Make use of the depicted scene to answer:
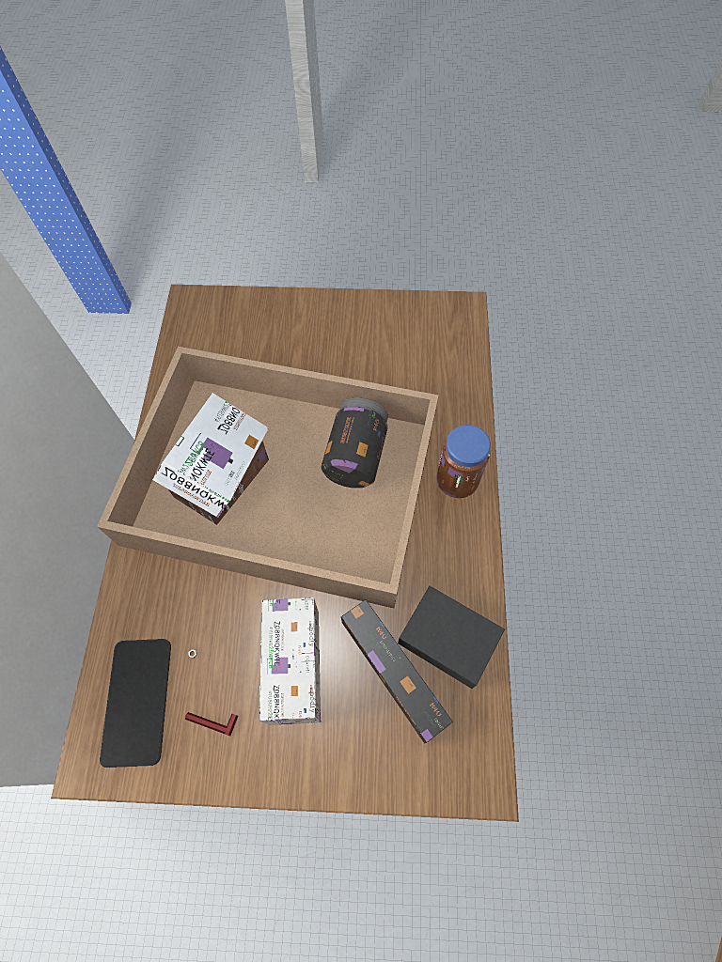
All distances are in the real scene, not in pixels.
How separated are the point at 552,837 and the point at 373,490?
3.357 feet

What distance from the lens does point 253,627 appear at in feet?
2.64

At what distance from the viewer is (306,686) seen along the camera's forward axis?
69.4cm

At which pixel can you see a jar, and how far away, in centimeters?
(355,443), 82.9 centimeters

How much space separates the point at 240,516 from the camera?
2.853ft

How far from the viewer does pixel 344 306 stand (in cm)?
103.9

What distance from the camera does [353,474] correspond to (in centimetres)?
83.8

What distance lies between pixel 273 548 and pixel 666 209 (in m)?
2.17

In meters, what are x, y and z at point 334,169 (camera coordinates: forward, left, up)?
(2.341, 0.104, 1.212)

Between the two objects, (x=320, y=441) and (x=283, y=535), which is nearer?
(x=283, y=535)

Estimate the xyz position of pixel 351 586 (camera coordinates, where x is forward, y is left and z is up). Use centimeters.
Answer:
(76.3, 1.3, -13.4)

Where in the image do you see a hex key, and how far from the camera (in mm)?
(213, 724), 745 mm

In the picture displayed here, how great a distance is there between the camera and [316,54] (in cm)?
211.6

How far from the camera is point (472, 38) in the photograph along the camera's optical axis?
8.866 ft

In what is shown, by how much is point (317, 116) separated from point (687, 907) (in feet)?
8.49

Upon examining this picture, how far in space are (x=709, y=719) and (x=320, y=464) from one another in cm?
123.8

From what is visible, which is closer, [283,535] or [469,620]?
[469,620]

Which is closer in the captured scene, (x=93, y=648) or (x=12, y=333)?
(x=93, y=648)

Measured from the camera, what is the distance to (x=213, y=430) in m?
0.80
